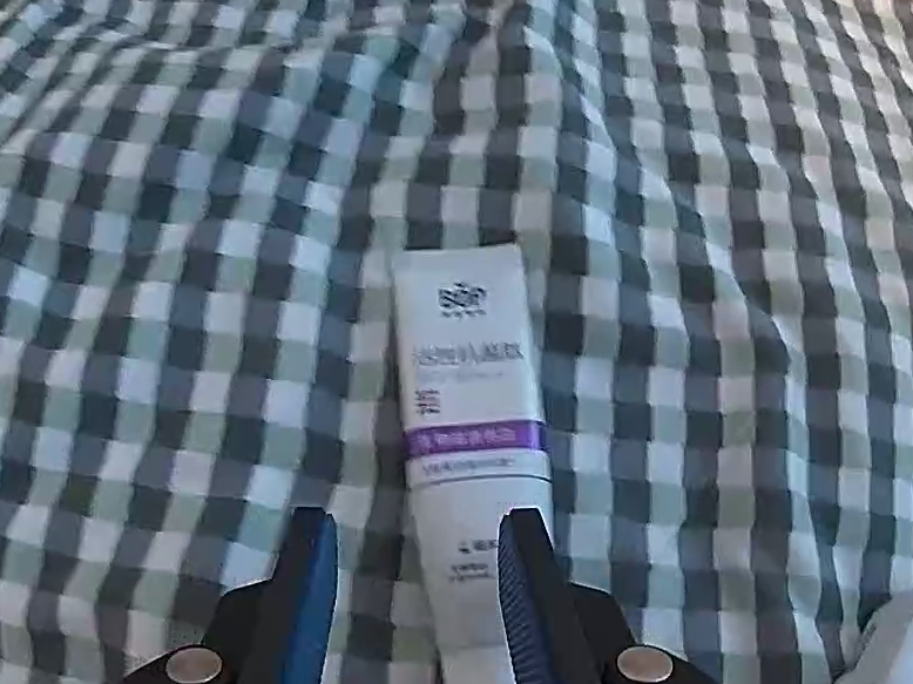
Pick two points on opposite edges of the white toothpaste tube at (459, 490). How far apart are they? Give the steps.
Physical size ~ 3.1 cm
Endpoints: (406, 494), (550, 484)
Apparent size = sqrt((550 - 406)**2 + (494 - 484)**2) = 144 px
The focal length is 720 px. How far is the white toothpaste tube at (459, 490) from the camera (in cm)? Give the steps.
Distance = focal length * physical size / apparent size = 720 * 3.1 / 144 = 15.5 cm
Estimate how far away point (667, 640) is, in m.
0.142
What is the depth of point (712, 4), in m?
0.220
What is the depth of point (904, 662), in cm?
11.9
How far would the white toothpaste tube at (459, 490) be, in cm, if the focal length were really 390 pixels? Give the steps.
Distance = focal length * physical size / apparent size = 390 * 3.1 / 144 = 8.4 cm
